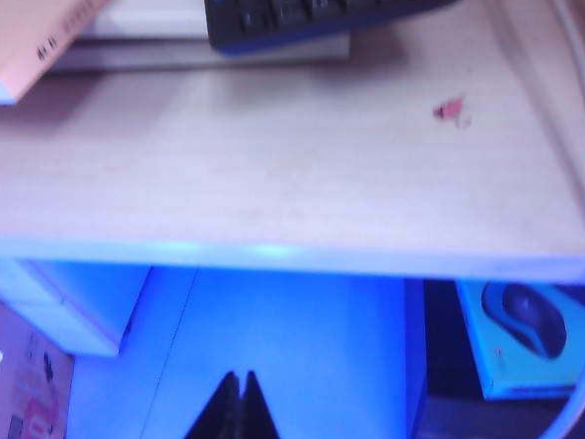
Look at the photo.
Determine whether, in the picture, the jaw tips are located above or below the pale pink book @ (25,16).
below
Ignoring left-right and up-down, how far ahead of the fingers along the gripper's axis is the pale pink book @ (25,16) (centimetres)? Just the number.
26
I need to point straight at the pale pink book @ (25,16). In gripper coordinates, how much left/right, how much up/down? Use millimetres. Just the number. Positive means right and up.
[-170, 32]
